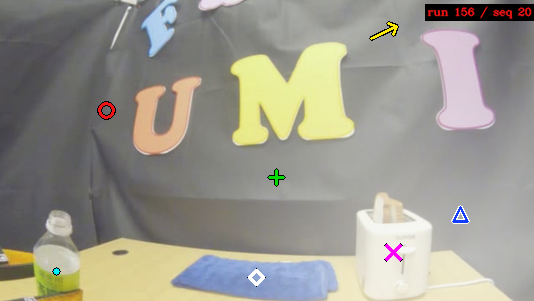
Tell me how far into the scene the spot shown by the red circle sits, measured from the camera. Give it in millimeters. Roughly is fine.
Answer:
1068 mm
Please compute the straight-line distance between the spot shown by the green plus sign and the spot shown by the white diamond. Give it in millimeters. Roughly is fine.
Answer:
295 mm
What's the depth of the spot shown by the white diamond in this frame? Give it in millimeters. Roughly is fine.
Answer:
547 mm
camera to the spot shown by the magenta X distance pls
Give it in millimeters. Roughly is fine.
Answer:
384 mm
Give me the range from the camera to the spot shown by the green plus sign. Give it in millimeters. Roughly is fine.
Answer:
724 mm
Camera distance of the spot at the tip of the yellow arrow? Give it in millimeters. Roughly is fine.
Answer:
616 mm
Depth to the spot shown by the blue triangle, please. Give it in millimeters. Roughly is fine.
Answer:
527 mm
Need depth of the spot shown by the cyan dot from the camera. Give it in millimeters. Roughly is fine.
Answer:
216 mm
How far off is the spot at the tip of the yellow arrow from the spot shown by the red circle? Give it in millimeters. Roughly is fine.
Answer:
1112 mm
